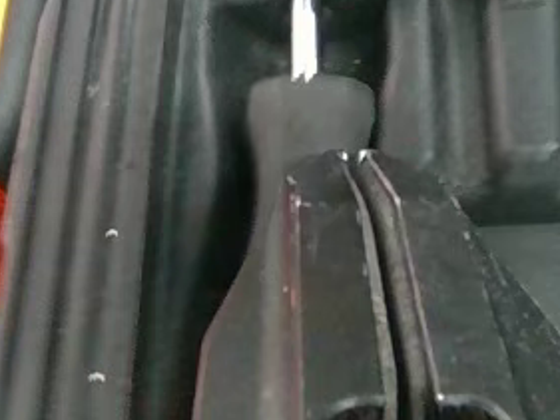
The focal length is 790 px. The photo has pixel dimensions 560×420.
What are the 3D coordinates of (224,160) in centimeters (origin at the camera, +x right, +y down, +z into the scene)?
(-0.7, -0.7, 10.7)

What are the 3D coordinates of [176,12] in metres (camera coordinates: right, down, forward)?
(-0.015, -0.028, 0.111)

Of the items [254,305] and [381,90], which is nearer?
[254,305]

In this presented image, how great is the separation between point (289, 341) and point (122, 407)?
0.037 metres

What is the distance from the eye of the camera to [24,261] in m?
0.102

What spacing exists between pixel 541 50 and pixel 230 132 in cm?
4.3

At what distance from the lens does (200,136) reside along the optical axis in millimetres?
107

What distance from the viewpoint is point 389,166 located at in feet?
0.310

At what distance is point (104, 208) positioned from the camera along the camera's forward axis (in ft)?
0.335

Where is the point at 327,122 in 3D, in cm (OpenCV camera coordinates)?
(0.6, -1.2, 10.3)

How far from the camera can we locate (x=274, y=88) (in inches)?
4.16

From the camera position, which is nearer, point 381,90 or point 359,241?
point 359,241

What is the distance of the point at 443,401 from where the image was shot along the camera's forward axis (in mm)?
59

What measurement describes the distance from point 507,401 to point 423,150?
0.048 m

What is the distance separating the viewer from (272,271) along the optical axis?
0.075m

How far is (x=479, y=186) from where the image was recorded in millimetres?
104

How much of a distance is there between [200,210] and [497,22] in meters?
0.047

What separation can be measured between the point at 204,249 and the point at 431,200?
32 millimetres

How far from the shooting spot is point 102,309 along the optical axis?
98 mm

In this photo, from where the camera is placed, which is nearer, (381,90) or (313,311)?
(313,311)
